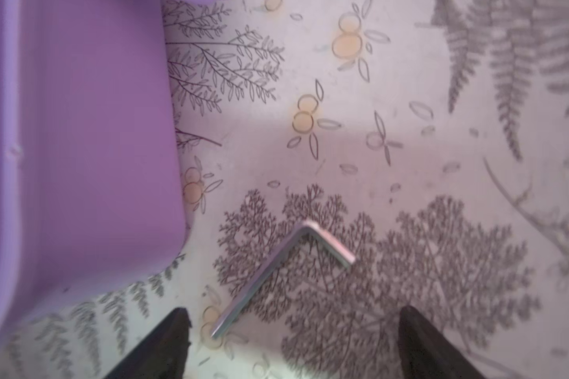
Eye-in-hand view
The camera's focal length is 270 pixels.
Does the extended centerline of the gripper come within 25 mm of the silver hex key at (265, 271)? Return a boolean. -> True
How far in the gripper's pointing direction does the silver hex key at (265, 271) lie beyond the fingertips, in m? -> 0.022 m
